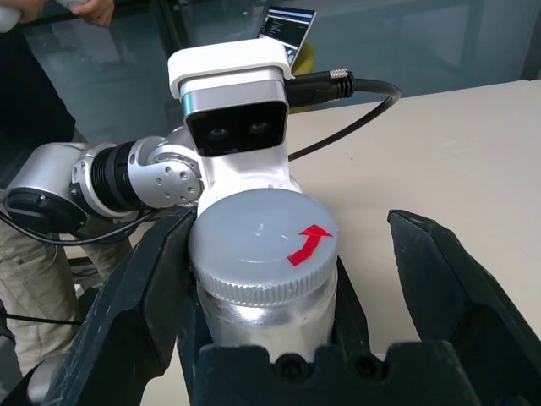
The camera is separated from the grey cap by 10.9 cm.
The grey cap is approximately 4.9 cm in width.
